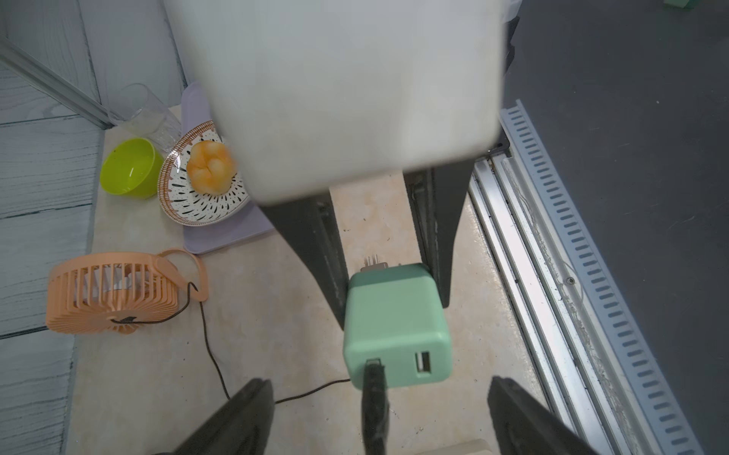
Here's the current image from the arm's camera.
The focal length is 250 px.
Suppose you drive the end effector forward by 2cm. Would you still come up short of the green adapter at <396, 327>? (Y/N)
N
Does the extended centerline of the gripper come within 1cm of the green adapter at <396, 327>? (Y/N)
N
